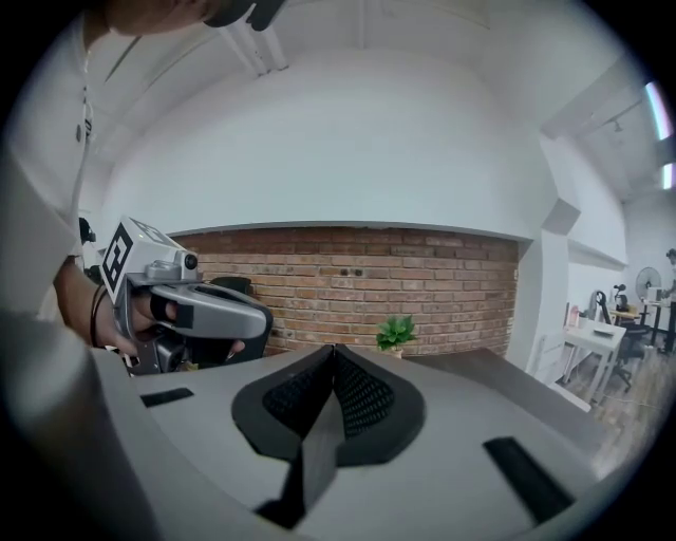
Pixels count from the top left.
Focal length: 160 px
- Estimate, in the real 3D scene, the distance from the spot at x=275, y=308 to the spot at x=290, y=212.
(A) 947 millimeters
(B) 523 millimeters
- B
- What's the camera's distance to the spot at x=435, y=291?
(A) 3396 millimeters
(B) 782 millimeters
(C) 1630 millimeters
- B
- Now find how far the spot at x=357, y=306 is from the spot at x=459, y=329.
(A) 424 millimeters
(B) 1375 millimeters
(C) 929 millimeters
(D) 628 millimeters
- D
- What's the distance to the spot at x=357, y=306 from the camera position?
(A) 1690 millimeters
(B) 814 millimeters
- B
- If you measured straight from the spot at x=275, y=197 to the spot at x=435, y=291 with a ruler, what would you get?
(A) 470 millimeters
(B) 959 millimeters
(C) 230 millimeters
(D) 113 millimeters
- B
